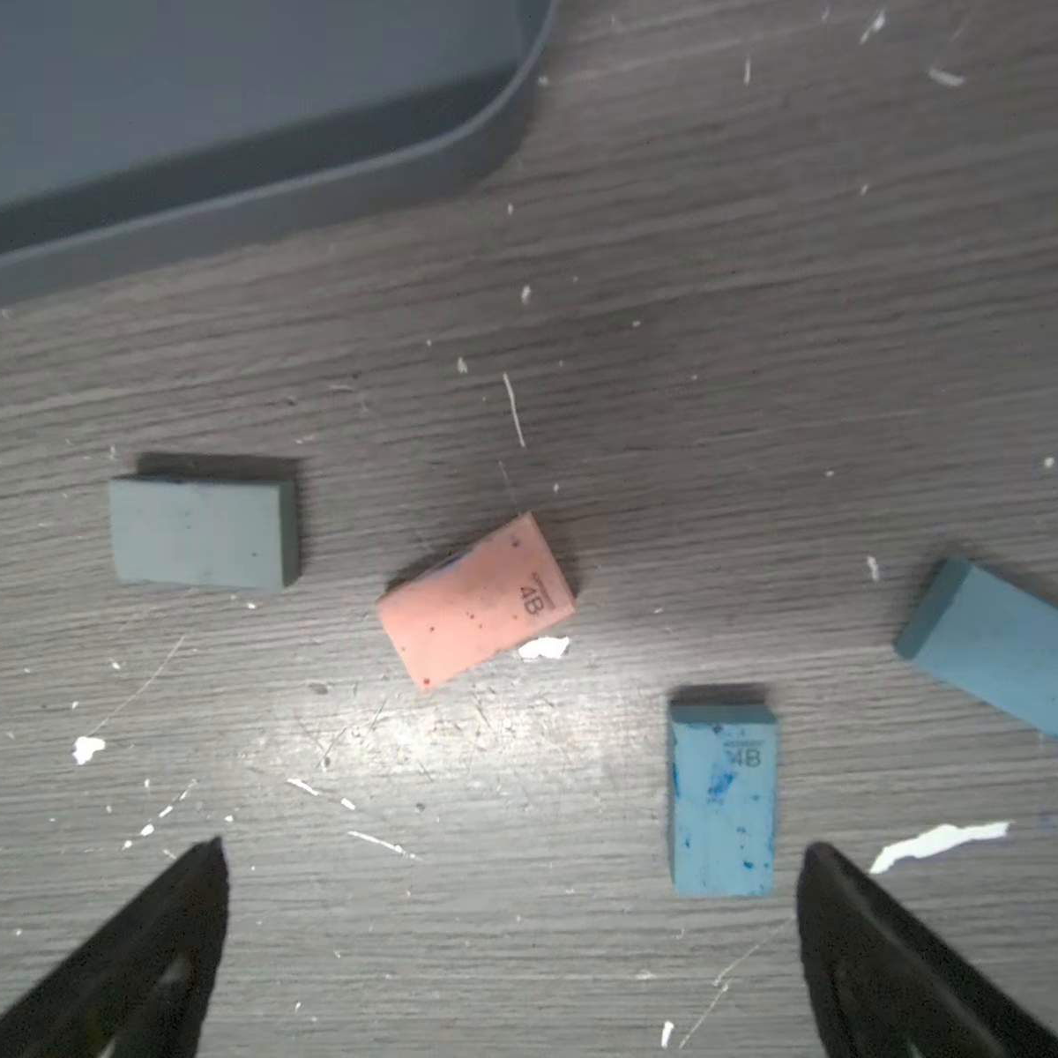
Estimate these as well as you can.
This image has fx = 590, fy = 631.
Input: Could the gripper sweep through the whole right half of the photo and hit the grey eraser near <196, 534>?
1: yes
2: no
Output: 2: no
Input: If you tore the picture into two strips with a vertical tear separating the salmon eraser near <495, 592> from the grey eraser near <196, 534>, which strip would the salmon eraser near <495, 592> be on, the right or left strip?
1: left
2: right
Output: 2: right
